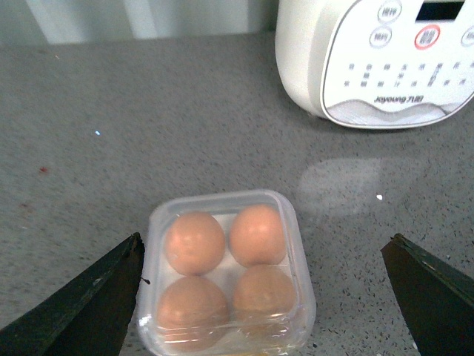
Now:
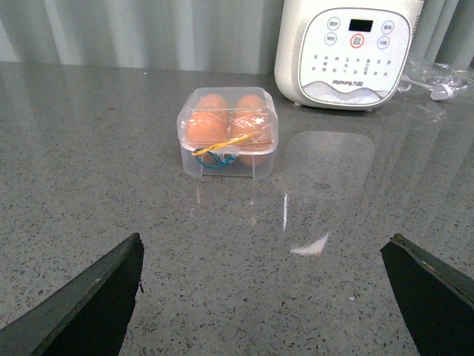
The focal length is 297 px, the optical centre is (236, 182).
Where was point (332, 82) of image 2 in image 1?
[374, 100]
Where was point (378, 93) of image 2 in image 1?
[444, 107]
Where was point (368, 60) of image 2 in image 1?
[439, 65]
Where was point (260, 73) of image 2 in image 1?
[250, 30]
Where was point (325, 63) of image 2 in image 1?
[367, 74]
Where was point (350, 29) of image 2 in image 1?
[419, 19]
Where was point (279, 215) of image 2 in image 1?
out of view
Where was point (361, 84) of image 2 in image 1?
[421, 98]
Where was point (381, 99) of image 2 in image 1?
[446, 115]
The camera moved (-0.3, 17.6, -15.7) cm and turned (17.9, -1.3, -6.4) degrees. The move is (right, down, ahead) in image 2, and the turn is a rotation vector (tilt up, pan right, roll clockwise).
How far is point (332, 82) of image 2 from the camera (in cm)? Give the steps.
In image 1: (374, 100)
Lens distortion: small
Without the rotation = (374, 100) rotated by (-17.9, 1.3, 6.4) degrees = (381, 210)
Disparity in y = 210 - 82 = 128 px
Pixels from centre = 210 - 182 = 28 px
Depth = (focal length · move down - pixels from centre · move ahead) / disparity = (297 · 17.6 - 28 · (-15.7)) / 128 = (5227.2 - (-439.6)) / 128 = 5666.8 / 128 = 44.3 cm
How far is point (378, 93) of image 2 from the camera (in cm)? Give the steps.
In image 1: (444, 107)
Lens distortion: small
Without the rotation = (444, 107) rotated by (-17.9, 1.3, 6.4) degrees = (452, 225)
Disparity in y = 225 - 93 = 132 px
Pixels from centre = 225 - 182 = 43 px
Depth = (focal length · move down - pixels from centre · move ahead) / disparity = (297 · 17.6 - 43 · (-15.7)) / 132 = (5227.2 - (-675.1)) / 132 = 5902.3 / 132 = 44.7 cm
